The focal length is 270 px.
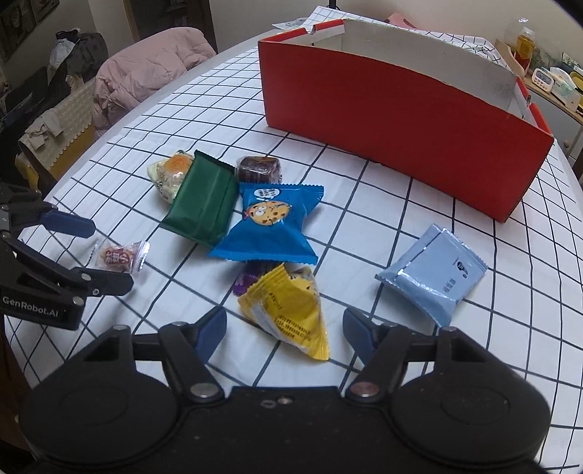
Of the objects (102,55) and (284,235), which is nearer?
(284,235)

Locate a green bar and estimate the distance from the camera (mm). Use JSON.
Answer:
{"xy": [202, 204], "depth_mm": 200}

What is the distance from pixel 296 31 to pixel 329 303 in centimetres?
29.1

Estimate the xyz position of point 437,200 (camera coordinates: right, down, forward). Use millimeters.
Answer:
(139, -44, 222)

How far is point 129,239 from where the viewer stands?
0.713 feet

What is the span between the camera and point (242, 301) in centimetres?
16.2

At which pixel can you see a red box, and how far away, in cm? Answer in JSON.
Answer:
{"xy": [394, 109], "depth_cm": 19.1}

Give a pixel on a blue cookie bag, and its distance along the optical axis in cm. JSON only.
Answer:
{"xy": [271, 222], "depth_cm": 16.3}

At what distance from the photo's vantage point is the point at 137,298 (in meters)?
0.184

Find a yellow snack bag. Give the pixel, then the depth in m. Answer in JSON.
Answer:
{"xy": [287, 313], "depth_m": 0.140}

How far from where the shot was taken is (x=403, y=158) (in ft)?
0.746

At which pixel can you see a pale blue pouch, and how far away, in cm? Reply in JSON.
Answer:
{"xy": [433, 274], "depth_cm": 16.1}

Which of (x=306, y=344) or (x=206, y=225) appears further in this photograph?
(x=206, y=225)

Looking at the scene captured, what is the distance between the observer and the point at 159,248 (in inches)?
8.22

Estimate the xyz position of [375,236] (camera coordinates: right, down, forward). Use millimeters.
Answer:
(69, -9, 204)

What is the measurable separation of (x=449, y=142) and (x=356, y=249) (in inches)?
4.78

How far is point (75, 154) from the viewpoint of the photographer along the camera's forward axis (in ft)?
4.190

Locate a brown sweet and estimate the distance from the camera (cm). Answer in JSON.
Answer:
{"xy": [258, 168], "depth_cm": 21.5}

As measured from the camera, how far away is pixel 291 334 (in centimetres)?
14.2

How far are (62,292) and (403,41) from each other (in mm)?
462

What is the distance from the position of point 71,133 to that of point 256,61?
1.553 metres

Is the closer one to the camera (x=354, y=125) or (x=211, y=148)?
(x=354, y=125)

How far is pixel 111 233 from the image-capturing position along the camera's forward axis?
222mm
